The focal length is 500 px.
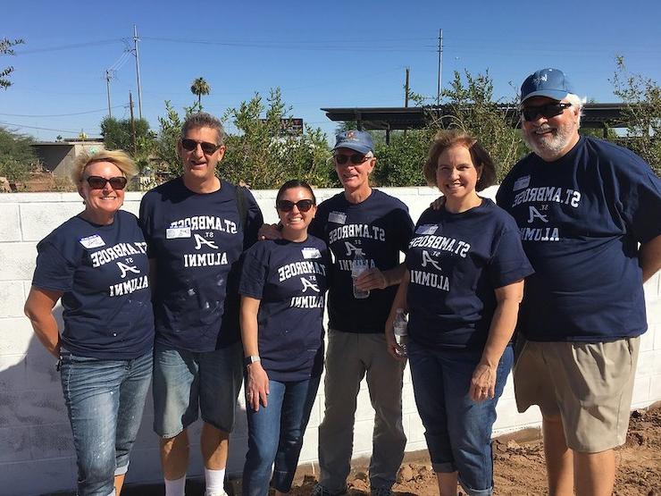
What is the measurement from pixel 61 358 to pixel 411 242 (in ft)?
5.98

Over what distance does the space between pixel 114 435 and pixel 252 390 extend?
0.71 meters

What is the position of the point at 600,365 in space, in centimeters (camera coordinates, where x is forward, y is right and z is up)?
(245, 132, -58)

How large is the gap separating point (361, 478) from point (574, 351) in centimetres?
199

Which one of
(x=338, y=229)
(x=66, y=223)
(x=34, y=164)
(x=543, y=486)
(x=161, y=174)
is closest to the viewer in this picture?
(x=66, y=223)

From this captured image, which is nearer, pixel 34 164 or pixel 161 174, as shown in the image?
pixel 161 174

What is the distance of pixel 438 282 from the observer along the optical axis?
242cm

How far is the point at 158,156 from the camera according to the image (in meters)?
5.98

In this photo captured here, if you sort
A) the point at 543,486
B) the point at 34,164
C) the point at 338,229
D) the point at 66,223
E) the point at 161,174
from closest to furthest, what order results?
the point at 66,223 < the point at 338,229 < the point at 543,486 < the point at 161,174 < the point at 34,164

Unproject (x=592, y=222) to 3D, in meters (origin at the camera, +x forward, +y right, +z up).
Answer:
(2.39, 1.25, 0.12)

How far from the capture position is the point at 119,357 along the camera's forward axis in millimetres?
2441

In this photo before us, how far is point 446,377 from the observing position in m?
2.49

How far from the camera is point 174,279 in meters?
2.60

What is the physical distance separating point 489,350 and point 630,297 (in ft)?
2.58

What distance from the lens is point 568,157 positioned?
2498 millimetres

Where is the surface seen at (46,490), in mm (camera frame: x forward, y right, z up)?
(3340, -1889, -1613)

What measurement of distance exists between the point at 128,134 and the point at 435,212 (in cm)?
4866

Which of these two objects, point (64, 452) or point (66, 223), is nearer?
point (66, 223)

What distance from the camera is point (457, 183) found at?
2412 millimetres

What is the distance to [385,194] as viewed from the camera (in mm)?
2957

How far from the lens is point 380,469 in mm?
3096

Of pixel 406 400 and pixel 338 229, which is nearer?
pixel 338 229

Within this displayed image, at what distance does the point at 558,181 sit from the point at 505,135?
6540mm
